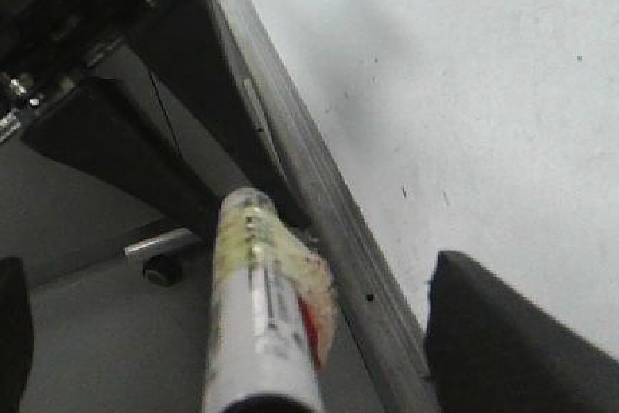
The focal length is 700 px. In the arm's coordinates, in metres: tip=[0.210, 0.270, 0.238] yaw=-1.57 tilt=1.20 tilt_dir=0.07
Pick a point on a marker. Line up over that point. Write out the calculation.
Marker: pixel (265, 347)
Spot straight below the gripper: (238, 307)
Offset right in the picture ≈ 0.008 m
Offset up in the picture ≈ -0.022 m
Picture right, in the arm's axes = (cos(yaw), sin(yaw)) = (cos(-1.57), sin(-1.57)) = (0.001, -1.000)
Picture up, in the arm's axes = (-sin(yaw), cos(yaw)) = (1.000, 0.001)
Move = offset right × picture right + offset up × picture up = 0.008 × (0.001, -1.000) + (-0.022) × (1.000, 0.001) = (-0.022, -0.008) m
New position = tip + move = (0.210, 0.270) + (-0.022, -0.008) = (0.188, 0.262) m
Length of the move = √((-0.022)² + (-0.008)²) = 0.023 m
Lined up already (within 0.02 m)? 0.023 ≥ 0.02, so no
